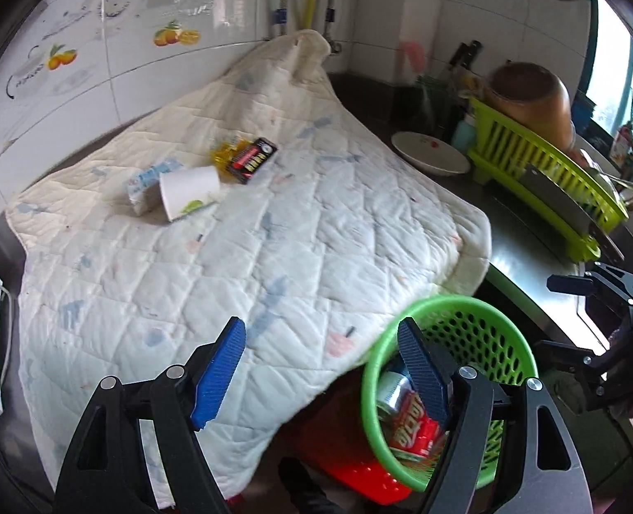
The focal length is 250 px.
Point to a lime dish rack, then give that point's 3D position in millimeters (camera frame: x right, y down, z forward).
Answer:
(502, 169), at (387, -183, 401)

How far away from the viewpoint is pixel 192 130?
1.391 ft

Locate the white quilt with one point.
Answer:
[279,257]

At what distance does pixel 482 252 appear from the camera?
31.7cm

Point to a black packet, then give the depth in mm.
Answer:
(254, 158), 395 mm

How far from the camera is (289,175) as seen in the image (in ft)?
1.330

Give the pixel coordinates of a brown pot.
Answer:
(526,96)

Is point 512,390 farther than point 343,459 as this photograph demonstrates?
No

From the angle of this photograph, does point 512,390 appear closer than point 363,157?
Yes

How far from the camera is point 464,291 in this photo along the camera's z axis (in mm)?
336

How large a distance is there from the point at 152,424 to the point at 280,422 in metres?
0.126

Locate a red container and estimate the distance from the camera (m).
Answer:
(349, 462), 0.358 m

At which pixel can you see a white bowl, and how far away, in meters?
(431, 154), 0.518 meters

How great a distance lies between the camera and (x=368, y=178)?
41.1 cm

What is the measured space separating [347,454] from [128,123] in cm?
76.7

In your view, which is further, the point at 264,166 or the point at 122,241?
the point at 264,166

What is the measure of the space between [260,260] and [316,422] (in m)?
0.340

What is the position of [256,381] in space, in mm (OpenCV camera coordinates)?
(-54, 112, 204)

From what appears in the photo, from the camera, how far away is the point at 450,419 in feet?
0.186

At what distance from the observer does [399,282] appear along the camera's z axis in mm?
283

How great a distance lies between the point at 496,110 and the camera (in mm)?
337

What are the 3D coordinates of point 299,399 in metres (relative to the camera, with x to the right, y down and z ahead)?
(-0.016, 0.129, 0.204)

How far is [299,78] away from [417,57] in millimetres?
344
